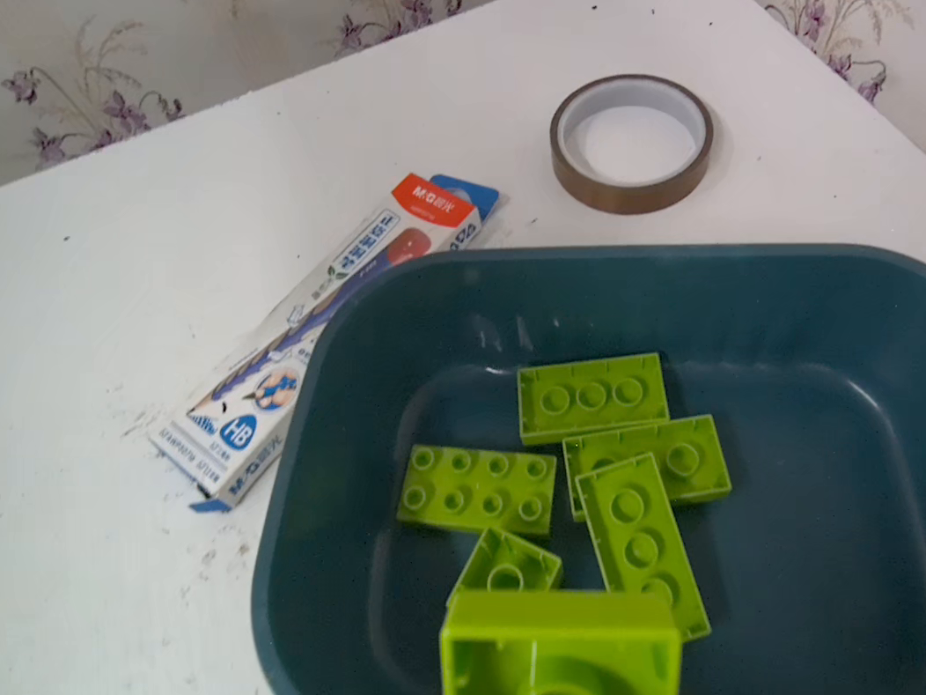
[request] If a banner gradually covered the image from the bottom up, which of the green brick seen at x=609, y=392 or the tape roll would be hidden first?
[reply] the green brick
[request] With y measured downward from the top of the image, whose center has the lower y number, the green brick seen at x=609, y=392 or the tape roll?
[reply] the tape roll
